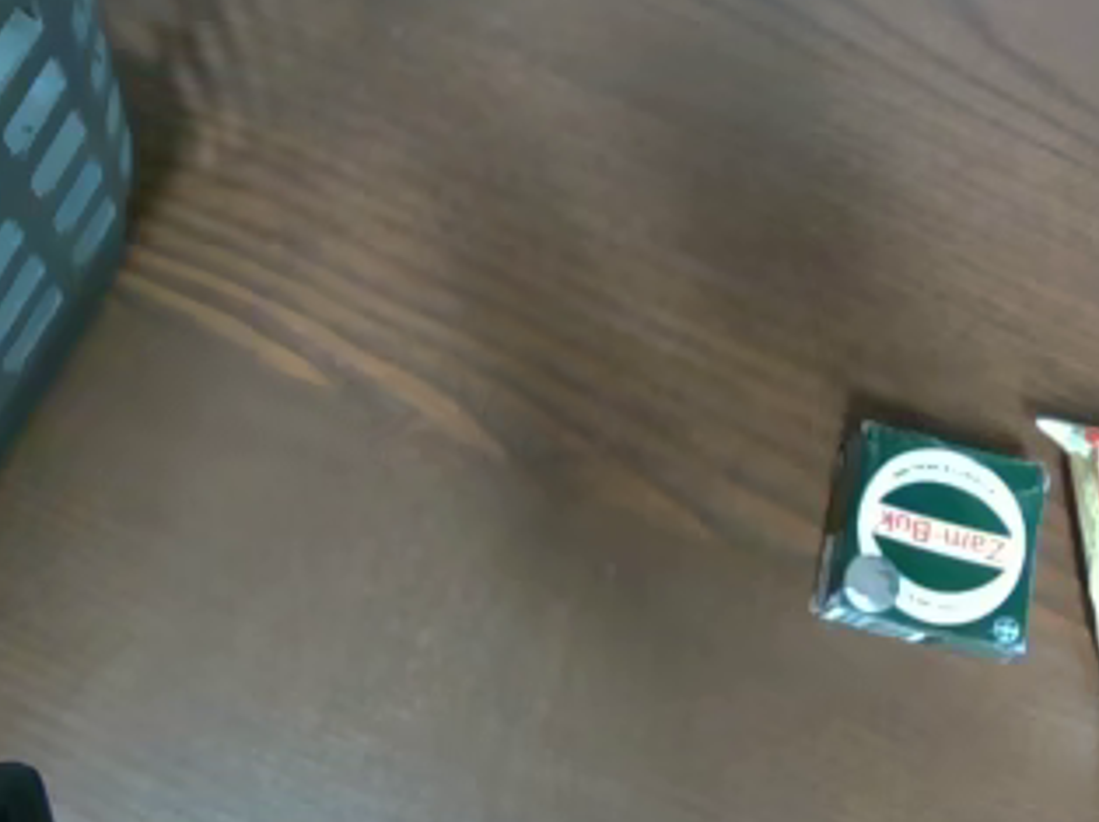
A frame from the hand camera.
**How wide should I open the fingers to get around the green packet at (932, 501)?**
About 6.3 cm

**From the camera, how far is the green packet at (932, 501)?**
About 35.9 cm

